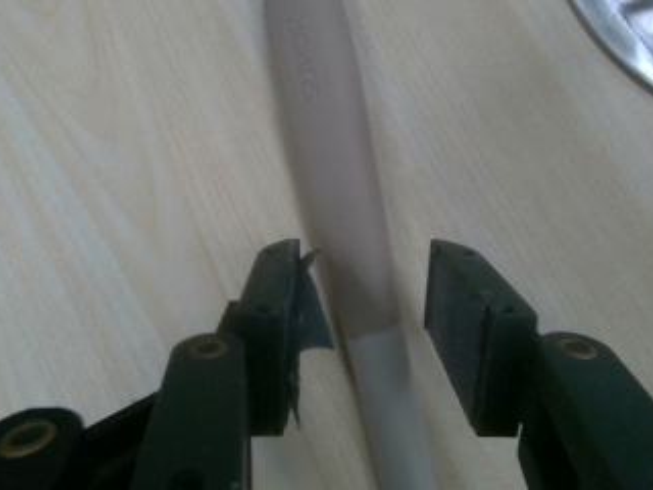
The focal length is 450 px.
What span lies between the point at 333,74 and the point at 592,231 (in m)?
0.087

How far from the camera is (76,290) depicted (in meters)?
0.124

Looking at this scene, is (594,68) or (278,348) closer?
(278,348)

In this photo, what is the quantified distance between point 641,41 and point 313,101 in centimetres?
10.0

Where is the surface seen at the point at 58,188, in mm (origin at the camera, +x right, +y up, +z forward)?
(-78, 16, 128)

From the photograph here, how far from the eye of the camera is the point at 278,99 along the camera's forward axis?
0.132 metres

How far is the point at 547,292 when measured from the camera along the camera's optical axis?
125mm

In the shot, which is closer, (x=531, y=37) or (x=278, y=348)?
(x=278, y=348)

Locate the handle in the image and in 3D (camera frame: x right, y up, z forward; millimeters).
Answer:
(331, 174), at (1, 19, 121)

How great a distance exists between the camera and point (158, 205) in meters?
0.128

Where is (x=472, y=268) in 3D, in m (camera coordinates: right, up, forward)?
(0.028, -0.004, 0.084)

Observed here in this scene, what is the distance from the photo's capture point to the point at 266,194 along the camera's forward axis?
12.8 cm

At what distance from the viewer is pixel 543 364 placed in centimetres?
6.6

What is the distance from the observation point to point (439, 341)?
0.305 ft

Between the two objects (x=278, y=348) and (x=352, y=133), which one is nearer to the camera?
(x=278, y=348)

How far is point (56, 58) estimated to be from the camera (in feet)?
0.438

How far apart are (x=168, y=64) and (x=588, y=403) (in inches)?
5.29

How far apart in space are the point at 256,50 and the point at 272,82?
0.46 inches
